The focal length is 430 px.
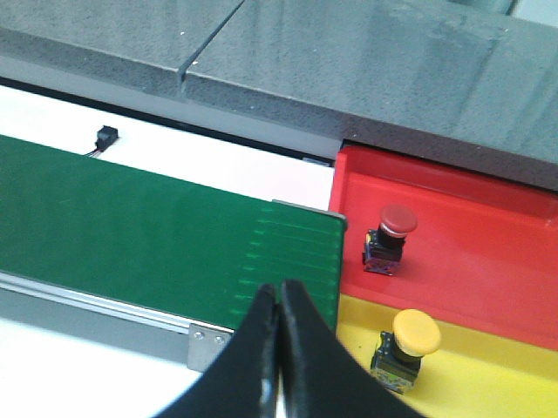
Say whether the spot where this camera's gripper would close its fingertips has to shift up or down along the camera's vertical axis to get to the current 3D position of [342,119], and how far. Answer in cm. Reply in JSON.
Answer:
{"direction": "up", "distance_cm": 13.2}

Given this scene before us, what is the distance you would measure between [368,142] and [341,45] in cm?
22.4

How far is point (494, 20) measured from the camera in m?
0.962

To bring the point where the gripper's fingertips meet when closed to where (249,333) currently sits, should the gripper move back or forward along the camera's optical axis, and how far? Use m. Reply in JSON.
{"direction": "back", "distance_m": 0.031}

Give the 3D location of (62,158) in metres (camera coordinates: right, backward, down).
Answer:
(-0.210, -0.424, -0.039)

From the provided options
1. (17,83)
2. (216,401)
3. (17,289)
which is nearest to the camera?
(216,401)

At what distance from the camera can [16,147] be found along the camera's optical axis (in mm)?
426

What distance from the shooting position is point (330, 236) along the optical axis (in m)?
0.408

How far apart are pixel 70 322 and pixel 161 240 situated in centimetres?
10.8

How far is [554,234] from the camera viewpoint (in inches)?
22.43

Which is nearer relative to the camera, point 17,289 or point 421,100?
point 17,289

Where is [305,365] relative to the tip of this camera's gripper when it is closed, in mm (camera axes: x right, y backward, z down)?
(2, 42, -3)

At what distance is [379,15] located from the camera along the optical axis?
33.54 inches

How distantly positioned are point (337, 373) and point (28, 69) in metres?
0.665

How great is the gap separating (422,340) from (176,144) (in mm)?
398

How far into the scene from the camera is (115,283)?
0.333m

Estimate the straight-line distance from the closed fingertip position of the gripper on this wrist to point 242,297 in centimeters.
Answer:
23.4

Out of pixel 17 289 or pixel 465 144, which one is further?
pixel 465 144

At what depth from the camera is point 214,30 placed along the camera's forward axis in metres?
0.654

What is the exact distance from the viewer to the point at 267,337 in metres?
0.085

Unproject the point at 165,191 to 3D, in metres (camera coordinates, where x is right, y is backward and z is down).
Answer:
(-0.107, -0.415, -0.008)

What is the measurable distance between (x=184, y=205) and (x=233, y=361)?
33.8 centimetres

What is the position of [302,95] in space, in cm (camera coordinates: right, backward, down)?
(3.3, -55.0, -13.3)

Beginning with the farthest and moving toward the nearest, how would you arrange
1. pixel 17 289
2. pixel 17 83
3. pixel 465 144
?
1. pixel 17 83
2. pixel 465 144
3. pixel 17 289

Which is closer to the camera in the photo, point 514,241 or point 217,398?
point 217,398

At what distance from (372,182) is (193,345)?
0.349 m

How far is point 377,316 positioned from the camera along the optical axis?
1.355 ft
